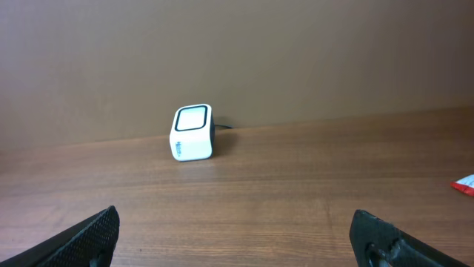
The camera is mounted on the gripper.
**Question:** whats the distance to the red packet at x=464, y=185 from the gripper fingers
Answer in cm. Tell me briefly.
**Answer:** That's about 38.9 cm.

